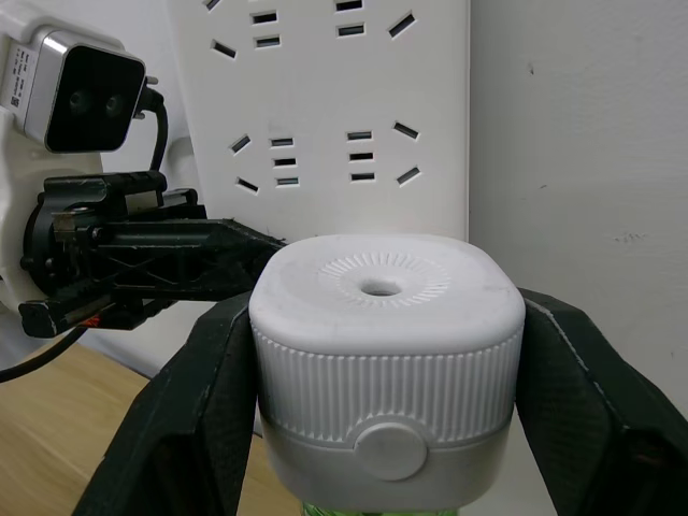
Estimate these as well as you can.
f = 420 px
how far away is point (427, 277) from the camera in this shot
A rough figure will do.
92 millimetres
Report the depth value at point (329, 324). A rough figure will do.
73 millimetres
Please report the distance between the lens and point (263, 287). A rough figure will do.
86 millimetres
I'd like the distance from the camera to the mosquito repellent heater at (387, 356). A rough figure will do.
70 millimetres
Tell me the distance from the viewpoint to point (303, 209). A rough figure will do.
131 millimetres
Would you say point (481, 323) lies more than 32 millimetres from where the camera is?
Yes
